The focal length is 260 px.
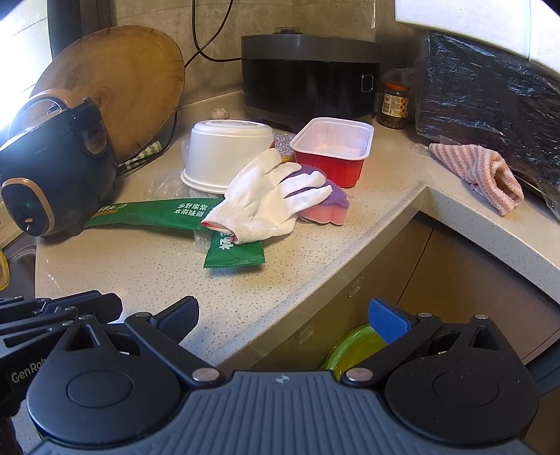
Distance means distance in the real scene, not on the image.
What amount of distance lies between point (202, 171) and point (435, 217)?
1.260 feet

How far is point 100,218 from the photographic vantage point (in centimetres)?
32.3

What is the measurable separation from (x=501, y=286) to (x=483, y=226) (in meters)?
0.132

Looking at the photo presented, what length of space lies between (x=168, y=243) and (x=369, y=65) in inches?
20.30

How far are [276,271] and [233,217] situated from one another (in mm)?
72

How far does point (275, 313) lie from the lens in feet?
0.771

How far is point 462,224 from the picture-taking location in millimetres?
364

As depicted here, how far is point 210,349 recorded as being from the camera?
208 millimetres

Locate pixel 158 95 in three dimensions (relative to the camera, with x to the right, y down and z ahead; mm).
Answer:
(-268, -302, 454)

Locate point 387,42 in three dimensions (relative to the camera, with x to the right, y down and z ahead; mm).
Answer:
(306, -576, 568)

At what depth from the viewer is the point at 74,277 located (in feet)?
0.866

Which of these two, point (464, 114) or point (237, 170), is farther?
point (464, 114)

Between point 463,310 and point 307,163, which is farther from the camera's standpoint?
point 463,310

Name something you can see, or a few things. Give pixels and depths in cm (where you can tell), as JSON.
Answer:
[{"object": "short green wrapper", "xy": [233, 254], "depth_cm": 25.1}, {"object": "long green wrapper", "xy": [158, 212], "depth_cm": 29.9}, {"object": "yellow-green bin", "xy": [354, 350]}, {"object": "striped cloth", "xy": [480, 172], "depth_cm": 33.9}, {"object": "black bag", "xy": [490, 105], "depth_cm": 32.9}, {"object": "round wooden board", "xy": [123, 88], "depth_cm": 40.9}]

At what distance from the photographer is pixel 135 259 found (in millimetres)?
288

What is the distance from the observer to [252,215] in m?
0.279

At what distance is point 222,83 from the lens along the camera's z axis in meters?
0.669

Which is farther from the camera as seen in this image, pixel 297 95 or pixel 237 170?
pixel 297 95
